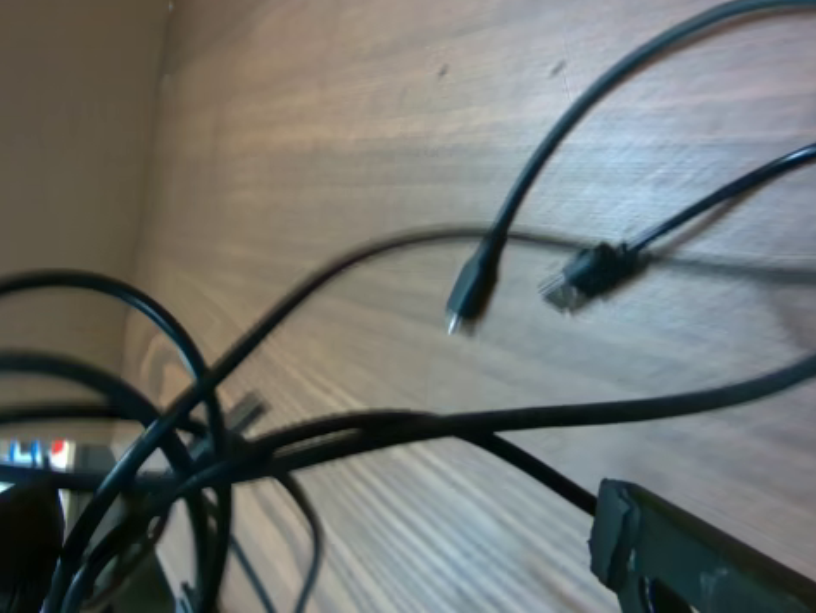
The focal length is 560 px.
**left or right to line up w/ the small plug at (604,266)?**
The lateral correction needed for the small plug at (604,266) is to the right.

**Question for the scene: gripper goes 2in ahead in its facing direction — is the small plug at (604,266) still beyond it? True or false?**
true

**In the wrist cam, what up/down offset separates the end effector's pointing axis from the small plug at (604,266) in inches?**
To line the gripper up with the small plug at (604,266) in its own frame, it must move 0.2in up.

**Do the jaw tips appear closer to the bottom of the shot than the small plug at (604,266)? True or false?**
True.

